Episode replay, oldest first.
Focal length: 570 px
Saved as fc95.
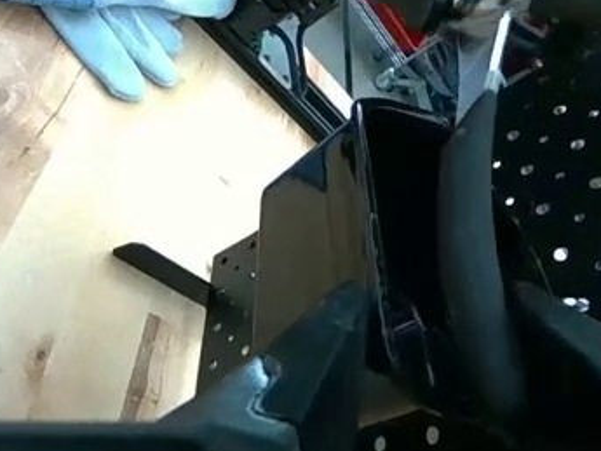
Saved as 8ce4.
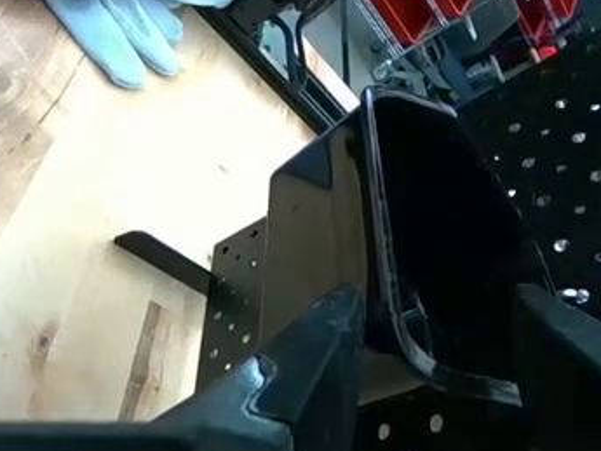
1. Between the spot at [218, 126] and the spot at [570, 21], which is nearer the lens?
The spot at [218, 126].
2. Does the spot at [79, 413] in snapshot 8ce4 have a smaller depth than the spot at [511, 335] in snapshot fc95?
No.
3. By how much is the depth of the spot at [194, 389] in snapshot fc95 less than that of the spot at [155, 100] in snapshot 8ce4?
9.4 centimetres.
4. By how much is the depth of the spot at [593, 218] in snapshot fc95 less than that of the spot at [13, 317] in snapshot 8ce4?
7.8 centimetres.
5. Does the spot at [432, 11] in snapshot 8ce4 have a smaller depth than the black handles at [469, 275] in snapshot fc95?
No.
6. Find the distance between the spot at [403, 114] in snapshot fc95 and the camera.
14.8 centimetres.
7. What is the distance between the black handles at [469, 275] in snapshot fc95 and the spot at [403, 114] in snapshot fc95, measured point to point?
6.9 centimetres.
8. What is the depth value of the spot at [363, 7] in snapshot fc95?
346.7 centimetres.
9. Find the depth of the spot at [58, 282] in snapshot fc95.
32.2 centimetres.
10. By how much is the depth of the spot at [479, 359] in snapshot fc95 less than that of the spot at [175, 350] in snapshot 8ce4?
27.3 centimetres.
